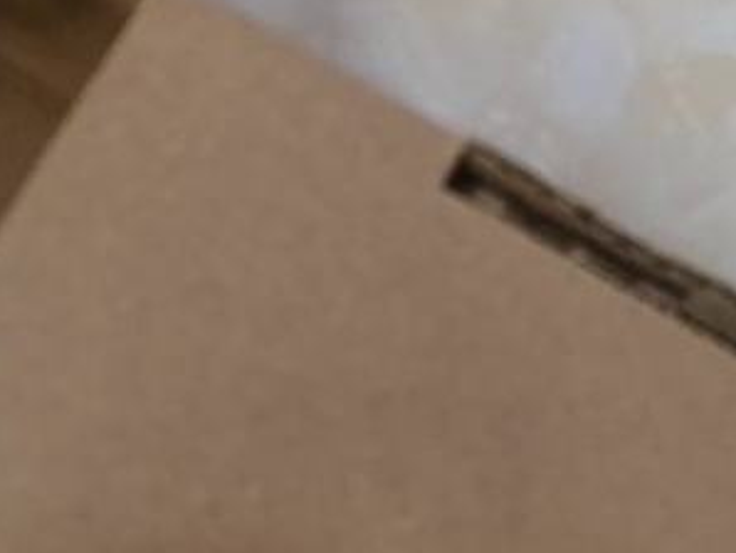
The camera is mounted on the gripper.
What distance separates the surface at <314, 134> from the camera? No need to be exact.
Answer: 4 inches
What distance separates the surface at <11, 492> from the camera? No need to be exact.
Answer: 4 inches
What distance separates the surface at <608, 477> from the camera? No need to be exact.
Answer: 4 inches
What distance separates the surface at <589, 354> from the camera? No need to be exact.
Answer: 4 inches
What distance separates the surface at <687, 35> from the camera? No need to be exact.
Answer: 7 inches
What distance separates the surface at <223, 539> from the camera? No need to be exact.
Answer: 4 inches
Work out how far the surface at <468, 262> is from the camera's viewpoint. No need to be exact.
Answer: 4 inches
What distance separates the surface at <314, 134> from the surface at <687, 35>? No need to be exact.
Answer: 3 inches
